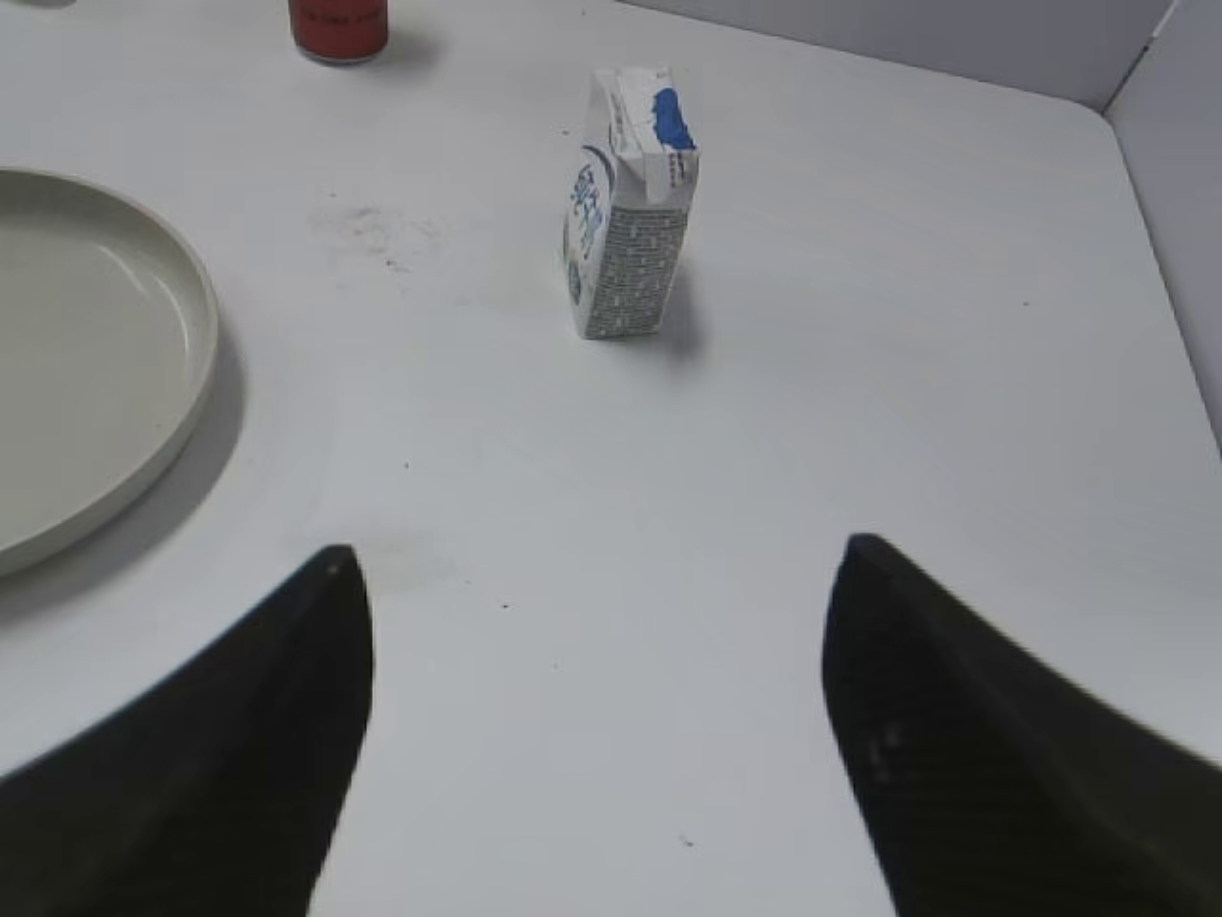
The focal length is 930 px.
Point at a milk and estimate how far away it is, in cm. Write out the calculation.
Position in the image: (629, 213)
Edge pixels: (605, 338), (656, 70)
Apparent size = √((656 − 605)² + (338 − 70)²) = 273 px
Actual size ≈ 12.2 cm
Distance from the camera = focal length × actual size ÷ apparent size = 930 × 12.2 ÷ 273 = 41.6 cm
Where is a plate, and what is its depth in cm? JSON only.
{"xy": [115, 325], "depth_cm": 40.8}
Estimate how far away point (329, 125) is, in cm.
53.5
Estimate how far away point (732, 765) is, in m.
0.331
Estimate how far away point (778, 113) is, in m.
0.597
